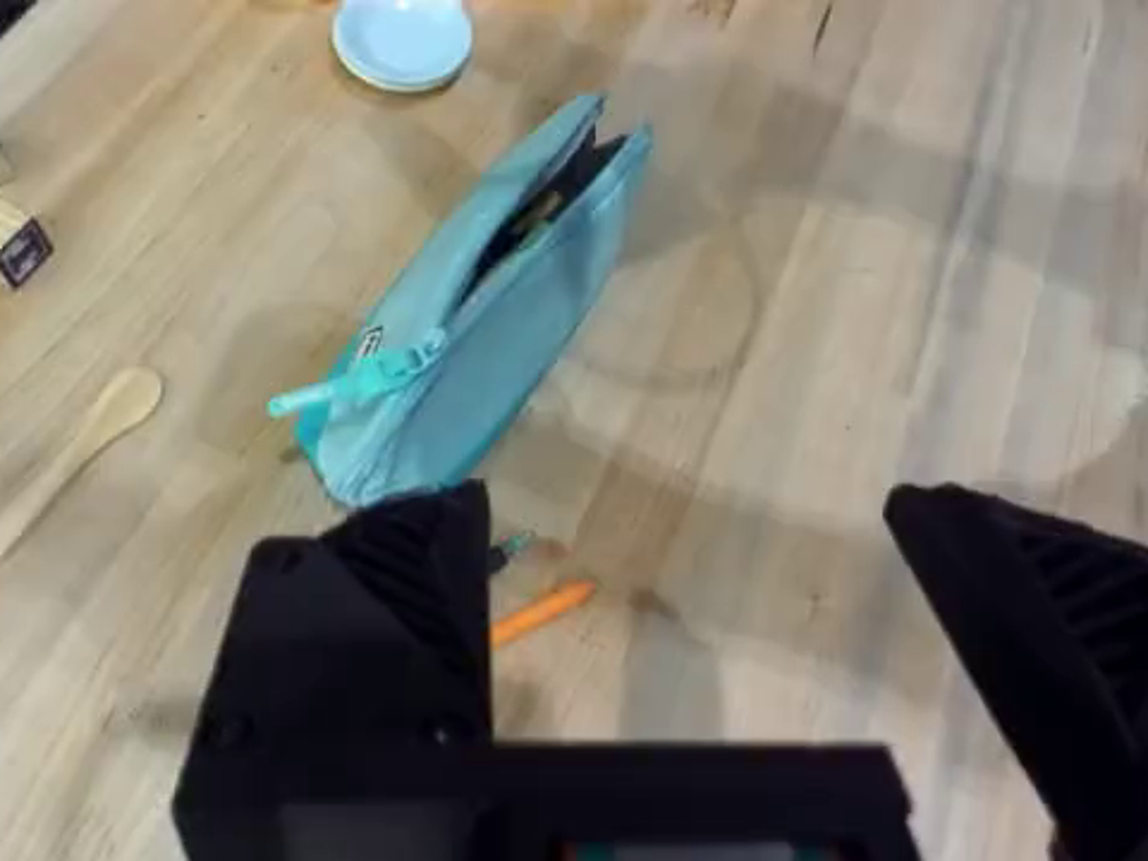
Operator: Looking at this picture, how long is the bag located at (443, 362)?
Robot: 21.7 centimetres end to end.
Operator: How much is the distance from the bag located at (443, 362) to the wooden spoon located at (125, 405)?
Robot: About 16.8 centimetres, straight-line.
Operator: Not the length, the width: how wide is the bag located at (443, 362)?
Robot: Around 8.2 centimetres, I'd say.
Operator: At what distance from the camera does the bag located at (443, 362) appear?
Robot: Estimated at 34.7 centimetres.
